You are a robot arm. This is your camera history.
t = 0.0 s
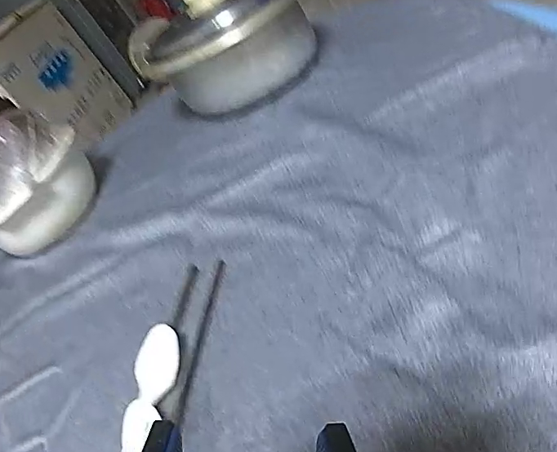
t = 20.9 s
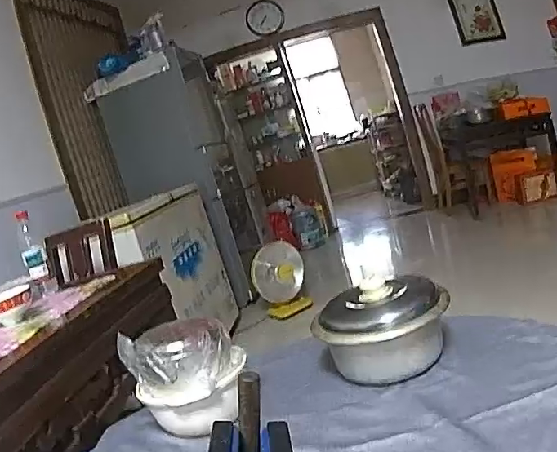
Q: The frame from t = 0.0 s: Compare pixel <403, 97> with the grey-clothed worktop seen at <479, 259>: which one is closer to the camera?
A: The grey-clothed worktop seen at <479, 259>.
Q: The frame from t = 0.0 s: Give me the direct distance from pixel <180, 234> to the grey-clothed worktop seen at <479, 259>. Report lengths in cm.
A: 26.4 centimetres.
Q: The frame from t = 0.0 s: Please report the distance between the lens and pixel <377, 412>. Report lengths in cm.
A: 23.8 centimetres.
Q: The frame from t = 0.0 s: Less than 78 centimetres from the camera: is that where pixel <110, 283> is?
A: Yes.
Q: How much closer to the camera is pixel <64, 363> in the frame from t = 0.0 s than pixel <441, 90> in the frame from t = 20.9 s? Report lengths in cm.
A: 427.7 centimetres.
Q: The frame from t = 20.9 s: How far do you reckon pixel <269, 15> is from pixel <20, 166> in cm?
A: 325.8 centimetres.
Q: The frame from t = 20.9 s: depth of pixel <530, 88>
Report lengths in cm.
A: 448.6 centimetres.
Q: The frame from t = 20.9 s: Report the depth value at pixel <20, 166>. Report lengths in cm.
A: 233.6 centimetres.
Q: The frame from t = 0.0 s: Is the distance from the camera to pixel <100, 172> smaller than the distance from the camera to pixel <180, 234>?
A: No.
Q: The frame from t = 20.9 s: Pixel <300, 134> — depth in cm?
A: 505.9 centimetres.
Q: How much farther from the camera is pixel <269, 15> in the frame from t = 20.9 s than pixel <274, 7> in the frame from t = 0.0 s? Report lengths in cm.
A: 426.0 centimetres.
